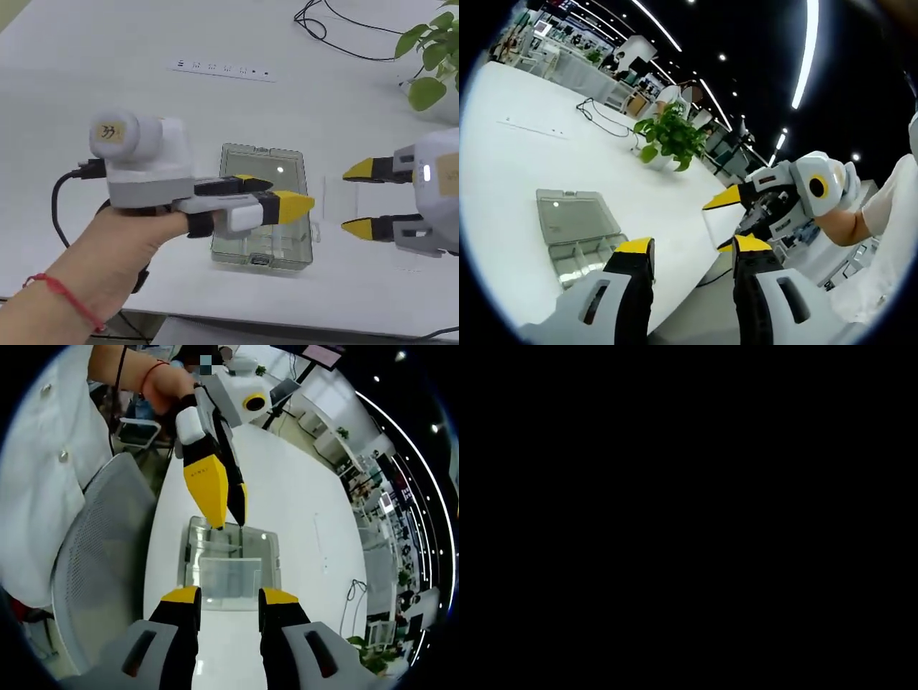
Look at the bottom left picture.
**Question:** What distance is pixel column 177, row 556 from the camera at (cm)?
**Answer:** 30.8 centimetres

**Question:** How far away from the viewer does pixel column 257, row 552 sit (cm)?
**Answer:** 36.3 centimetres

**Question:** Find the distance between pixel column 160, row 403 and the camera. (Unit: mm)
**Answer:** 129 millimetres

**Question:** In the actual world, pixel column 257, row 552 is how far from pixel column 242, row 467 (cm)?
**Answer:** 29.8 centimetres

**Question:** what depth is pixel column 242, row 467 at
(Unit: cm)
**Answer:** 50.3 centimetres

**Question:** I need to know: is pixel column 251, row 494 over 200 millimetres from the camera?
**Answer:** yes

